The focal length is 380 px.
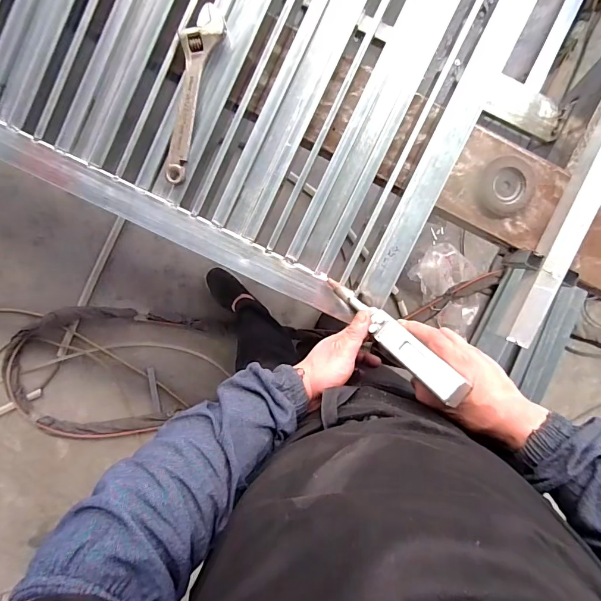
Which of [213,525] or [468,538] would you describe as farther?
[213,525]

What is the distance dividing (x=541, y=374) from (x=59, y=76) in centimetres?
164.9

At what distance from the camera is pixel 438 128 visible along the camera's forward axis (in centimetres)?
56.0

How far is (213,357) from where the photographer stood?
1.457m

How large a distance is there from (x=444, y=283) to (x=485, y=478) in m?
1.120

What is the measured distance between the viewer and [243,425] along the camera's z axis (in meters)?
0.378

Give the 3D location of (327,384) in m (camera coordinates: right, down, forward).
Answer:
(0.031, 0.094, 0.436)

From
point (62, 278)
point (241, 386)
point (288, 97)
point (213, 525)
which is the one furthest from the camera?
point (62, 278)

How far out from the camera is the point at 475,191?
24.19 inches

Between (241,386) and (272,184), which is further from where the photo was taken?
(272,184)

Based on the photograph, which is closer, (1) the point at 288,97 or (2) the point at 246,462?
(2) the point at 246,462

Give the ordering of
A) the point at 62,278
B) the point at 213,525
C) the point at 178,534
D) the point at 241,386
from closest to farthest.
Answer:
the point at 178,534 → the point at 213,525 → the point at 241,386 → the point at 62,278

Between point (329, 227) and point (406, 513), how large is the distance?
0.422 metres

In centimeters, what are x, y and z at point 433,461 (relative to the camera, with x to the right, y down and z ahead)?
(10.1, 12.1, 28.9)

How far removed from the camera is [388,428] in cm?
34.6

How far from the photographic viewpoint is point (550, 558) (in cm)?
23.4

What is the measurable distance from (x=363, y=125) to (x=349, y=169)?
0.225 ft

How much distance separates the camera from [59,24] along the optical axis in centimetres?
56.0

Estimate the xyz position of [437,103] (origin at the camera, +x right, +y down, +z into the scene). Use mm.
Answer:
(223, -320, 596)

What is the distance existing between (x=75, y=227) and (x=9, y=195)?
0.896ft

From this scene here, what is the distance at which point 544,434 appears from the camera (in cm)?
37.8

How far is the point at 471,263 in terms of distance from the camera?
4.379ft

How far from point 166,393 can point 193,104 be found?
111.5 centimetres
